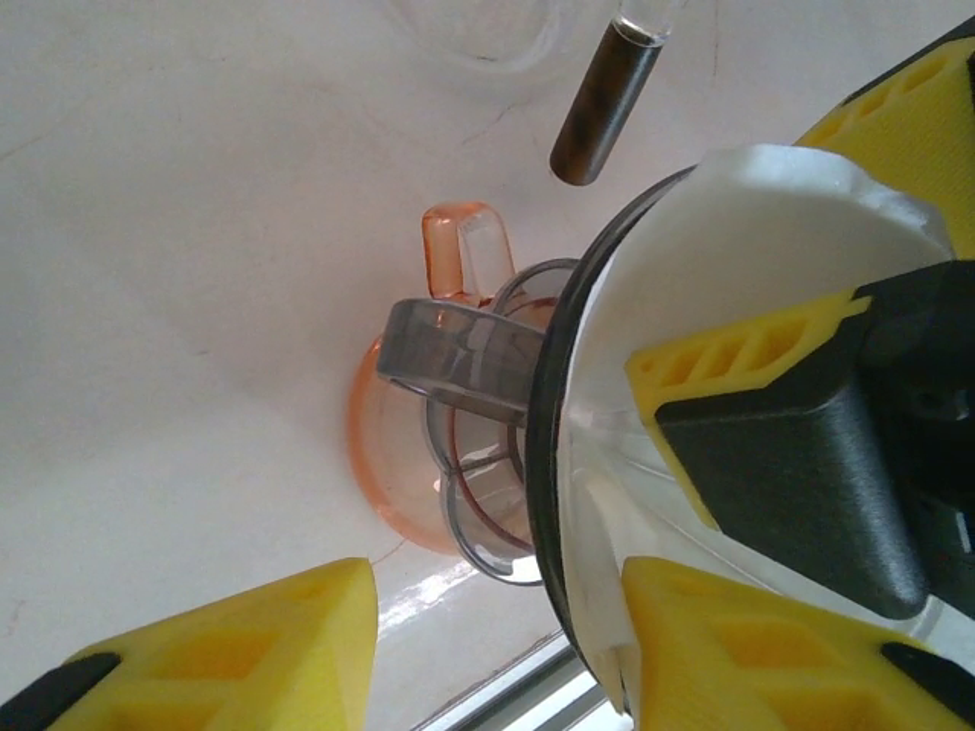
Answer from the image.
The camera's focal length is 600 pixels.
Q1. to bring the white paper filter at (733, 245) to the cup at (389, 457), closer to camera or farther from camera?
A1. Farther.

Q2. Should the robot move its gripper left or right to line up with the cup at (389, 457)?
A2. Left.

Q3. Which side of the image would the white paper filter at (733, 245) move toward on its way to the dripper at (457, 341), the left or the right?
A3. Left.

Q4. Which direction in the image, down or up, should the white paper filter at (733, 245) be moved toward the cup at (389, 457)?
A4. Down.

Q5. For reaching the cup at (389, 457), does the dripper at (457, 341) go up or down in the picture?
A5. Down.

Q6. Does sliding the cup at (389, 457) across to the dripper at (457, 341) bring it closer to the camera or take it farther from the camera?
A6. Closer.

